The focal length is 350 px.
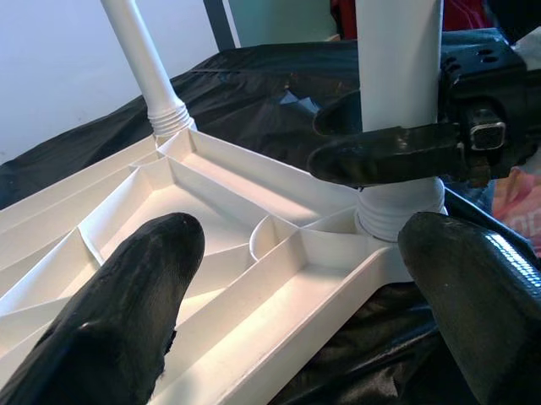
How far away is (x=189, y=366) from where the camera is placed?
16.0 cm

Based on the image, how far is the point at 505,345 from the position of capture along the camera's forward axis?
0.06 m

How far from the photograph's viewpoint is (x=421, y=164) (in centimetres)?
13.3

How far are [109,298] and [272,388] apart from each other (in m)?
0.11

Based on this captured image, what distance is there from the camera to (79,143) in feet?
1.59

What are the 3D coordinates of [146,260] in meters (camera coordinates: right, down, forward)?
(-0.026, 0.012, 0.071)

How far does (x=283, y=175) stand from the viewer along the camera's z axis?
0.807 ft

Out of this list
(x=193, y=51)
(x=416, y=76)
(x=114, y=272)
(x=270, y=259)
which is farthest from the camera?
(x=193, y=51)

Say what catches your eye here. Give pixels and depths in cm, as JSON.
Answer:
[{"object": "gripped leg", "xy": [397, 67], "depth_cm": 12.9}]

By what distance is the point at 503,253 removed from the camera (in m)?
0.07

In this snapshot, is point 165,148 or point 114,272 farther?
point 165,148

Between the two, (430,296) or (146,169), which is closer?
(430,296)

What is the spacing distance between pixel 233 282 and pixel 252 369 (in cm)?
4.7

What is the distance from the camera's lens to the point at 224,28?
0.88m

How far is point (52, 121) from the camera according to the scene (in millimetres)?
558

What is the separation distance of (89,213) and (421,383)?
271 millimetres

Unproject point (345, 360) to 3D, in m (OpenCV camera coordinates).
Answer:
(0.033, 0.074, 0.161)

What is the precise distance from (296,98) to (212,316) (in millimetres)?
308
